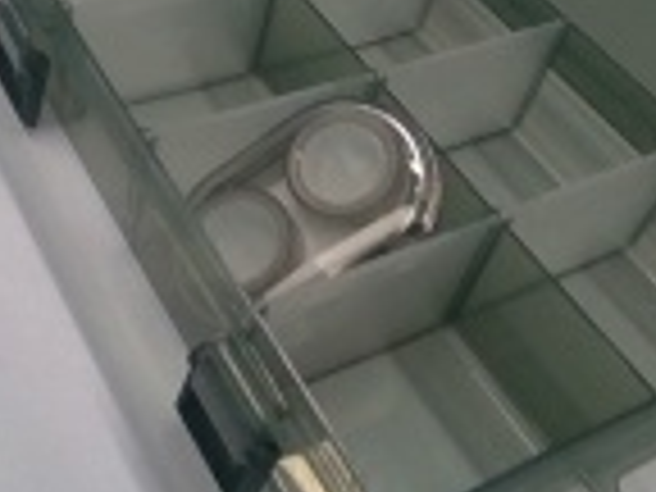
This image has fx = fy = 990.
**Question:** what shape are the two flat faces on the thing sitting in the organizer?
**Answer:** they're both round, like little discs.

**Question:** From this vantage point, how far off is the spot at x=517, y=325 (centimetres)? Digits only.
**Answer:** 23.2

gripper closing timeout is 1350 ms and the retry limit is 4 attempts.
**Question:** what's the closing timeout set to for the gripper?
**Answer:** 1350 ms

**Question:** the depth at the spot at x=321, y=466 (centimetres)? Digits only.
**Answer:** 18.1

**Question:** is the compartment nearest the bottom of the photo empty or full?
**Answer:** it looks empty.

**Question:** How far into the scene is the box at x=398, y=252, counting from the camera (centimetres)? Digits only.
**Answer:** 21.1

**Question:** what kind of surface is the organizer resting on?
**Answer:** a plain, pale surface

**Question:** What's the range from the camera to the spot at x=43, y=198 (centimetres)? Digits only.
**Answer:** 25.0

